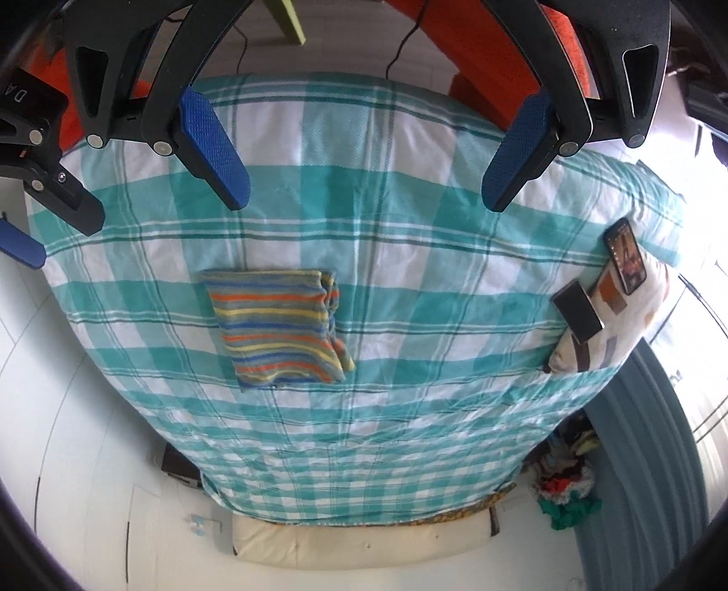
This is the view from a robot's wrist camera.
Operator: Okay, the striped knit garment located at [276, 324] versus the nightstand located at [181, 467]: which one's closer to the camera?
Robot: The striped knit garment.
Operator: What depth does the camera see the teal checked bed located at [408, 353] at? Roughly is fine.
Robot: 21 in.
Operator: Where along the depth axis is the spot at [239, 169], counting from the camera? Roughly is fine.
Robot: 4 in.
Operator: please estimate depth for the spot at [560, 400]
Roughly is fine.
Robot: 32 in.
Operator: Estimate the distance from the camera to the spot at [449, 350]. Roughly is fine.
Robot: 21 in.
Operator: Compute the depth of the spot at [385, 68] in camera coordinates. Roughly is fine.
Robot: 23 in.
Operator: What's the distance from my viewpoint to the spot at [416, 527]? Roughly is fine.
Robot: 48 in.
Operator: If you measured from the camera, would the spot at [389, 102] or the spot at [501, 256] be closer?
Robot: The spot at [389, 102].
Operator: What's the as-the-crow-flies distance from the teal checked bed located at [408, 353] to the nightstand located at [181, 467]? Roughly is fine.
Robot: 67 in.
